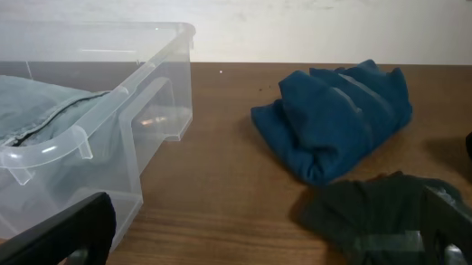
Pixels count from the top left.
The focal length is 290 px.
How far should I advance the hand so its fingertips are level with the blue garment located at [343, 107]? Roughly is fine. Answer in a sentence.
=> Counting only the direction the gripper points, the blue garment located at [343, 107] is ahead of the jaw tips by 20 centimetres.
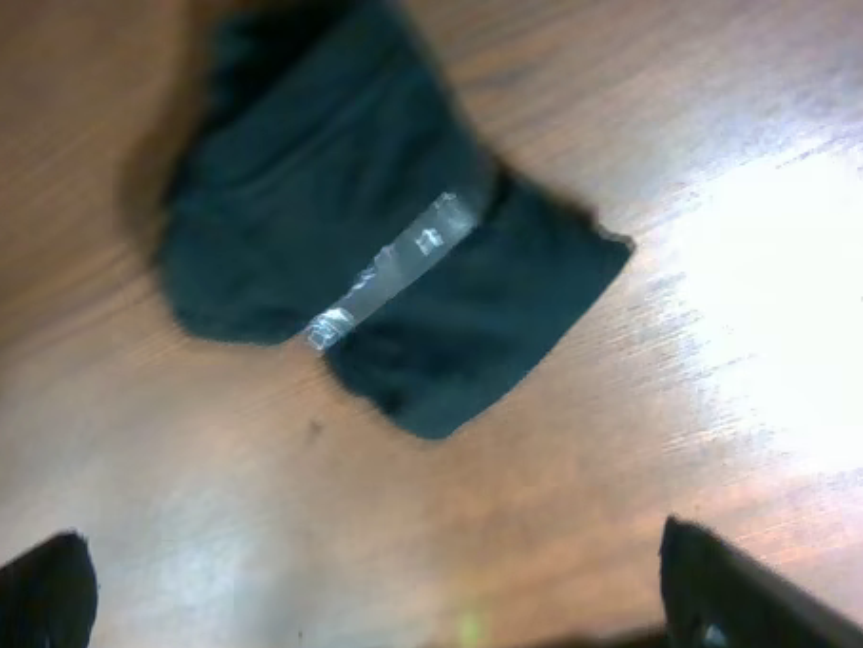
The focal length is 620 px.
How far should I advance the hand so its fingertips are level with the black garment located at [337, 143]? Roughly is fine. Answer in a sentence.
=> Counting only the direction the gripper points, the black garment located at [337, 143] is ahead of the jaw tips by 14 centimetres.
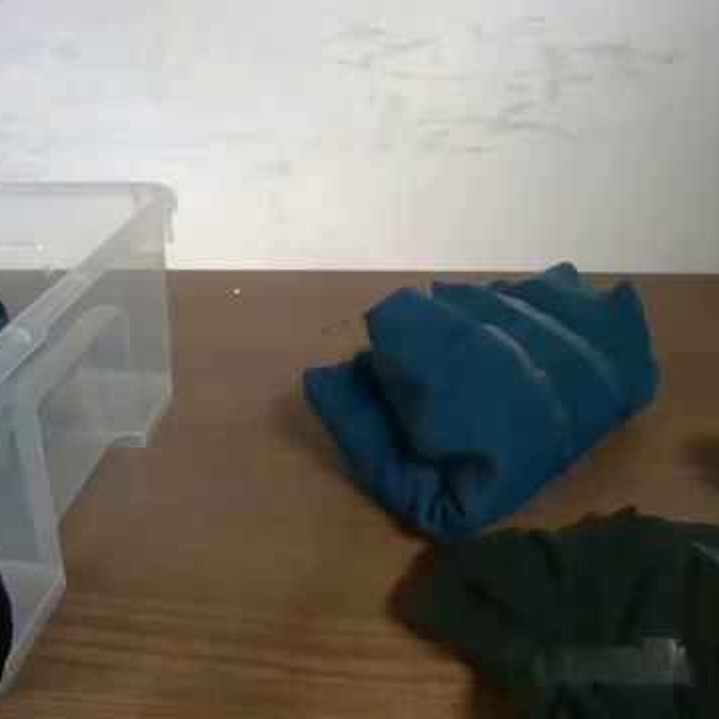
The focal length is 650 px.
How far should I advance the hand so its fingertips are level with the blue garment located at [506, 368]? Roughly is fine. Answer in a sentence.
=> Counting only the direction the gripper points, the blue garment located at [506, 368] is ahead of the jaw tips by 21 centimetres.
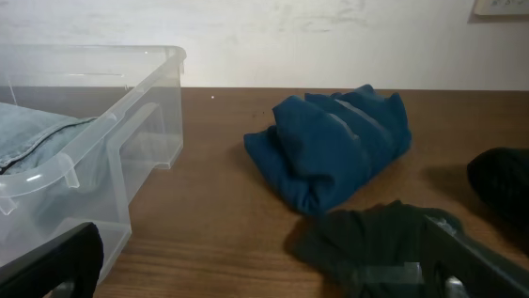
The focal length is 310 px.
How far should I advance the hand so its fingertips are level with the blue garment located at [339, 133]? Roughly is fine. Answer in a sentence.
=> Counting only the direction the gripper points, the blue garment located at [339, 133] is ahead of the jaw tips by 20 centimetres.
